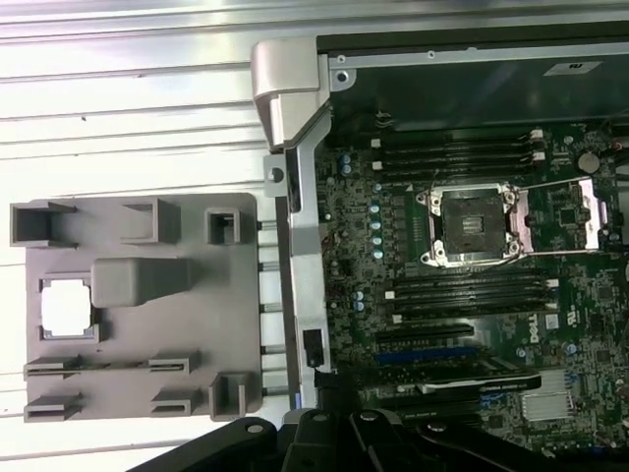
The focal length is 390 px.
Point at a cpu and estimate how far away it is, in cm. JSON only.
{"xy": [68, 305], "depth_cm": 34.9}
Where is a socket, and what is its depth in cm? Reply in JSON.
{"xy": [470, 225], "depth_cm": 35.9}
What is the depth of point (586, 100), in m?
0.31
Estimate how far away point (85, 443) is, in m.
0.36
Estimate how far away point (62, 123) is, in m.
0.38
